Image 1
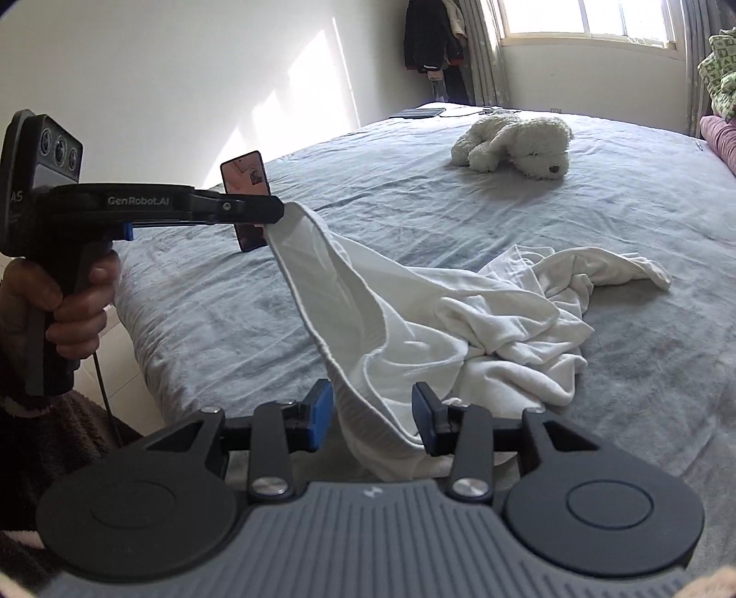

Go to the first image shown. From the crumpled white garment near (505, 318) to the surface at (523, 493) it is 19.0 centimeters.
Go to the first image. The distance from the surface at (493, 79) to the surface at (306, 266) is 261.7 centimeters.
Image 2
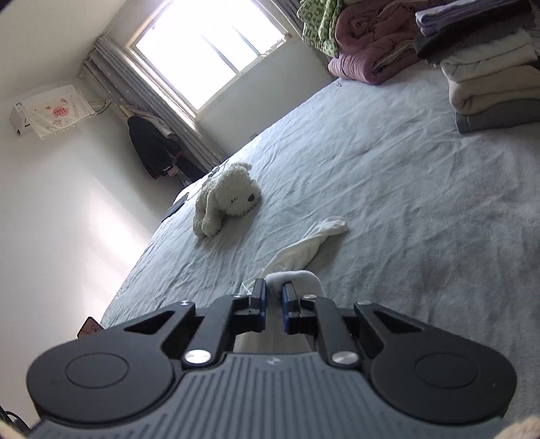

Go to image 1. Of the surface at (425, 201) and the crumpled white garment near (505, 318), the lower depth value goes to the crumpled white garment near (505, 318).
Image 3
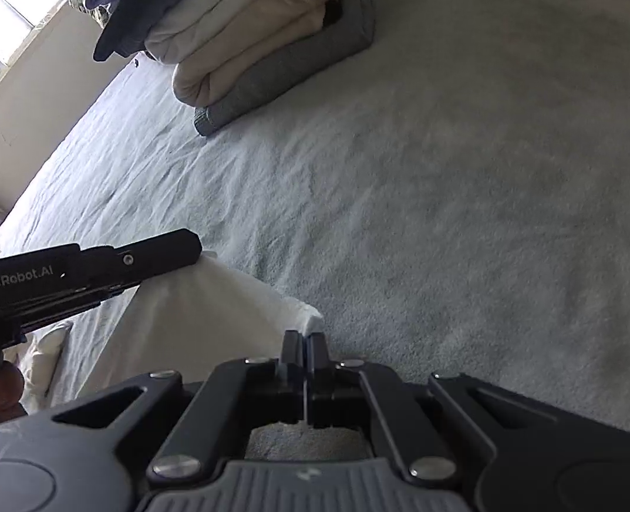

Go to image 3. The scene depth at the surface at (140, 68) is 105.8 centimeters.
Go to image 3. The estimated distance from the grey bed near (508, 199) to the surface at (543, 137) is 3.6 centimeters.
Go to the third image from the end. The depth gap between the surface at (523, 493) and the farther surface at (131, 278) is 53.7 centimeters.
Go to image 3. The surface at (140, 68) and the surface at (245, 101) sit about 87.2 centimeters from each other.
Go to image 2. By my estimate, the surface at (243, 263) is 46.6 centimeters from the camera.
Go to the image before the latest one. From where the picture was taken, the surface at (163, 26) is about 194.6 centimeters away.
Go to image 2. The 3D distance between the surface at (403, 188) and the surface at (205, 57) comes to 270.3 centimeters.
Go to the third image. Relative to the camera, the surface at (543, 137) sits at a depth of 16.9 centimeters.
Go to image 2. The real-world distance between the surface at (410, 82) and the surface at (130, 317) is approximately 114.1 centimeters.
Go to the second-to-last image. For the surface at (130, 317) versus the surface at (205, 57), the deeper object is the surface at (205, 57).
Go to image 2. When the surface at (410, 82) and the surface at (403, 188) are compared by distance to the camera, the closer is the surface at (403, 188).
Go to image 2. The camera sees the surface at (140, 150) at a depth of 232.2 centimeters.
